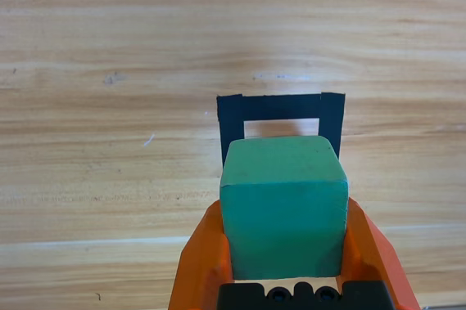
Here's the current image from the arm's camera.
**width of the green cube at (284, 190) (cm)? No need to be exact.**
Something like 4 cm.

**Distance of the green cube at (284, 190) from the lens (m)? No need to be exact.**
Looks like 0.11 m.

